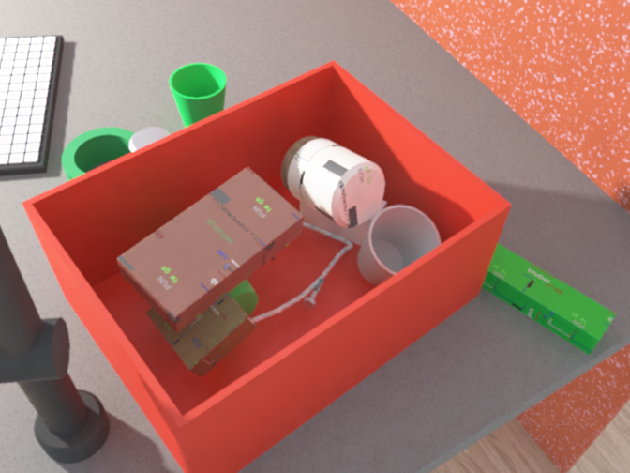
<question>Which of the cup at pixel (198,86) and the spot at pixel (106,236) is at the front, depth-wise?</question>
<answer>The spot at pixel (106,236) is the nearer one.</answer>
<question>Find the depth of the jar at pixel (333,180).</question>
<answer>It's about 75.8 cm away.</answer>
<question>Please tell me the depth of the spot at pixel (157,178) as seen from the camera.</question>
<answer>Depth: 79.2 cm.</answer>
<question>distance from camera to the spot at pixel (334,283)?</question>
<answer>Close to 85.3 cm.</answer>
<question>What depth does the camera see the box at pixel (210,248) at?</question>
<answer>I'd estimate 71.0 cm.</answer>
